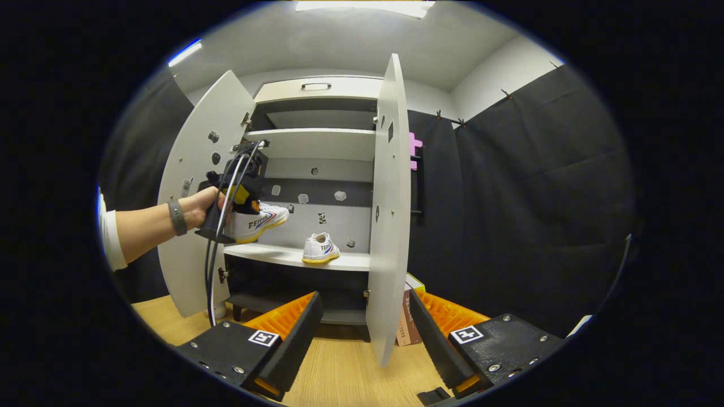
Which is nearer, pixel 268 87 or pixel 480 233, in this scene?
pixel 268 87

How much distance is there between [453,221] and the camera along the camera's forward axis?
90.6cm

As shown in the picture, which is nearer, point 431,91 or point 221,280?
point 221,280

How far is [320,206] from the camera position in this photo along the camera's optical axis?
2.564 feet

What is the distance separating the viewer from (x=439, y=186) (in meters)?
0.948

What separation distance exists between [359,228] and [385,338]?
0.584 m

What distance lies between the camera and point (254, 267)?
2.099ft

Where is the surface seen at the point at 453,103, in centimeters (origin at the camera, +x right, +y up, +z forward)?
(104.7, 137.2, 157.2)

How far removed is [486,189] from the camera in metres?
0.805

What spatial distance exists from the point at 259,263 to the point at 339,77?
94.3 cm

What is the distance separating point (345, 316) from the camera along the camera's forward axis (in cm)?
44.4

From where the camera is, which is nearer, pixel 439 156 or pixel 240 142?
pixel 240 142

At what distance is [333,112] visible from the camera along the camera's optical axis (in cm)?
62.7

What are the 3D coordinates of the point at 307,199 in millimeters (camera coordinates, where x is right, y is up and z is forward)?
(-243, 43, 779)

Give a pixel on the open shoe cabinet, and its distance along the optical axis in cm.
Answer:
[317, 141], 60.9 cm

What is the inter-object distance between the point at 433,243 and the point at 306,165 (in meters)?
0.780

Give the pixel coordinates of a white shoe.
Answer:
(257, 221)

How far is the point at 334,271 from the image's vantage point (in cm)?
70.3

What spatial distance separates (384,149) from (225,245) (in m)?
0.595

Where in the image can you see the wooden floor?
(345,372)
